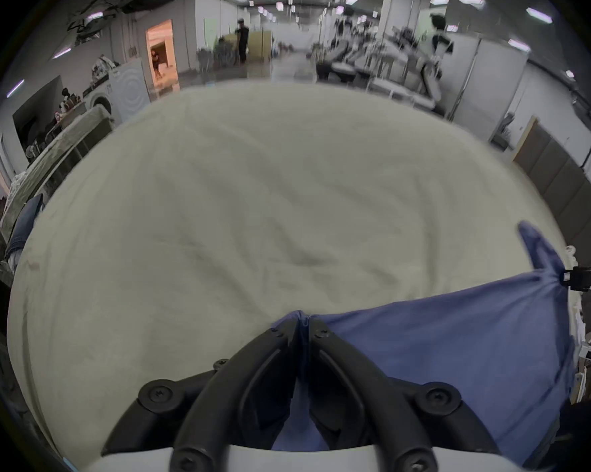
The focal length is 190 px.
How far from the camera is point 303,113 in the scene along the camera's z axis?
13.07 inches

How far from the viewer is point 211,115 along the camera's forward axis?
331 millimetres

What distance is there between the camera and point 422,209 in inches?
7.55

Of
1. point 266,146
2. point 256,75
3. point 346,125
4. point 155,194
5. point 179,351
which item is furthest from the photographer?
point 256,75

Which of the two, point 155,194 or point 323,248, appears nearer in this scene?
point 323,248

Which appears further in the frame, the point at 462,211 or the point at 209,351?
the point at 462,211

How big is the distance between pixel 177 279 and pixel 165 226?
6.3 cm

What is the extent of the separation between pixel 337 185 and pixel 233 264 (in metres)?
0.136

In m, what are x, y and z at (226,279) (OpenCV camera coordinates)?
(-0.053, 0.033, 0.137)

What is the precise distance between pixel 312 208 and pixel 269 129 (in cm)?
18.8

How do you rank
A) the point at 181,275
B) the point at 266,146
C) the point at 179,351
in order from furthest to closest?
the point at 266,146
the point at 181,275
the point at 179,351

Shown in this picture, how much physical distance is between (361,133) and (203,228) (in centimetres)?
29.6

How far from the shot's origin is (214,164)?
0.218 m

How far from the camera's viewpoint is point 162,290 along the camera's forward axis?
12.7 cm

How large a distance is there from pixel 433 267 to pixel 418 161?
0.699 ft

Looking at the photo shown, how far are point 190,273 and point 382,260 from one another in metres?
0.160

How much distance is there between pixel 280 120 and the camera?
0.302 meters

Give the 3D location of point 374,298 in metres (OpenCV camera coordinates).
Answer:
(0.059, 0.048, 0.131)

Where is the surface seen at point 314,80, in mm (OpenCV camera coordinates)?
(328, -2944, 2770)

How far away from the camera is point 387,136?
11.92 inches

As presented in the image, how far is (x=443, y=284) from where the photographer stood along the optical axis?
0.410ft

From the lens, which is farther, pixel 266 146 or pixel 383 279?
pixel 266 146

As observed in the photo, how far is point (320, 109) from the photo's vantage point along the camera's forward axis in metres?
0.355
